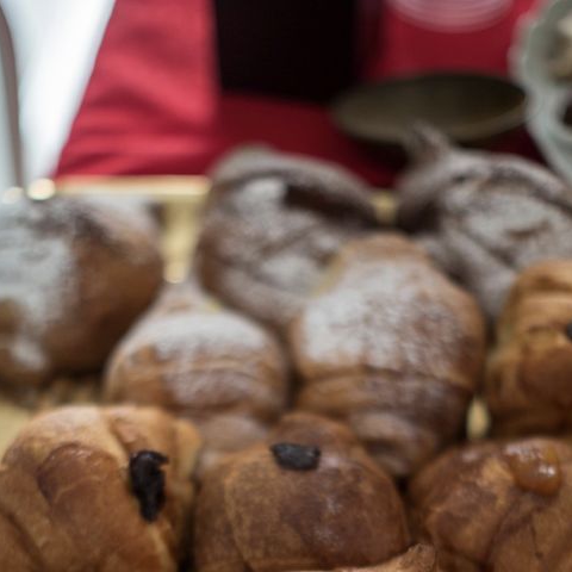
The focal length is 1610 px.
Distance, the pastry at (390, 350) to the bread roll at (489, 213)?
Roughly 10.4 centimeters.
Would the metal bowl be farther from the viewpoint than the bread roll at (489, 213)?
Yes.
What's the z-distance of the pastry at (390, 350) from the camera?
Roughly 68.9 centimeters.
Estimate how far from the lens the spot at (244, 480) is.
Roughly 63.1 centimeters.
